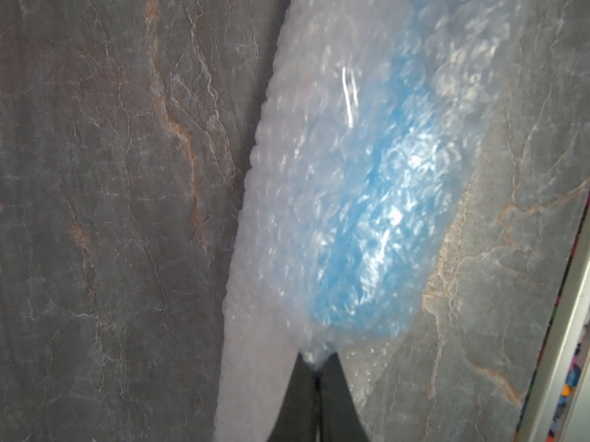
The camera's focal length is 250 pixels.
<question>Which is at a greater distance from the camera, the spot at pixel column 500, row 308 or the spot at pixel column 134, row 307?</question>
<answer>spot at pixel column 134, row 307</answer>
<question>how far away is the spot at pixel column 458, row 367 from the camera in this shot
Measure in cm.</question>
<answer>16.2</answer>
<question>Tell me the distance between the camera and the spot at pixel column 486, row 427. Measure in cm.</question>
<answer>16.4</answer>
<question>Looking at this photo, what's the depth of the spot at pixel column 366, row 404? Measure in cm.</question>
<answer>17.8</answer>
<question>Could you check if the spot at pixel column 495, row 309 is closer to the camera than 9.3 centimeters? (yes/no)</question>
<answer>No.</answer>
<question>What's the z-distance of the spot at pixel column 128, row 227 from the camera? Measure in cm.</question>
<answer>19.7</answer>
<question>How far from the spot at pixel column 134, row 307 is the spot at pixel column 500, row 308? Measure in cm.</question>
<answer>26.4</answer>
